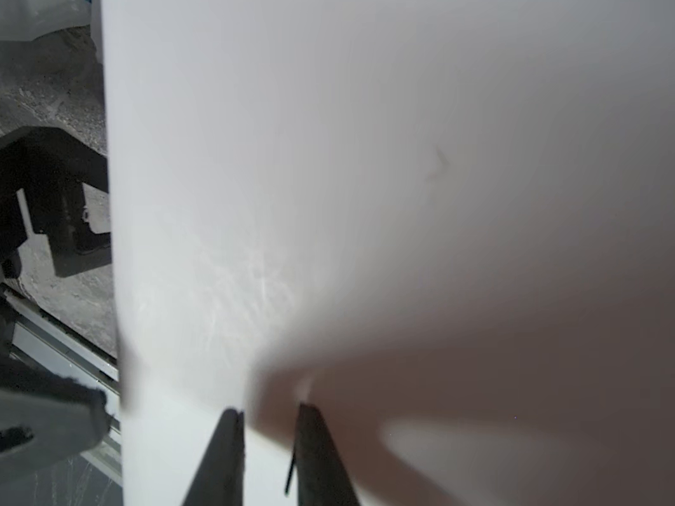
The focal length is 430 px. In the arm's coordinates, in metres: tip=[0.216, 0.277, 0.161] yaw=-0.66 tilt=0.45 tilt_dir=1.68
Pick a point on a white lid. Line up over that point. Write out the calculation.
White lid: at (477, 116)
Going straight down, the gripper lands at: (282, 426)
Gap right in the picture ≈ 0.035 m
Gap up in the picture ≈ 0.065 m
Picture right, in the arm's axes = (cos(yaw), sin(yaw)) = (cos(-0.66), sin(-0.66)) = (0.790, -0.613)
Picture up, in the arm's axes = (-sin(yaw), cos(yaw)) = (0.613, 0.790)
Move = gap right × picture right + gap up × picture up = 0.035 × (0.790, -0.613) + 0.065 × (0.613, 0.790) = (0.067, 0.030) m
Target = tip + move = (0.216, 0.277) + (0.067, 0.030) = (0.283, 0.307) m
Distance to move = √(0.067² + 0.030²) = 0.073 m
Lined up already (within 0.02 m)? 0.073 ≥ 0.02, so no
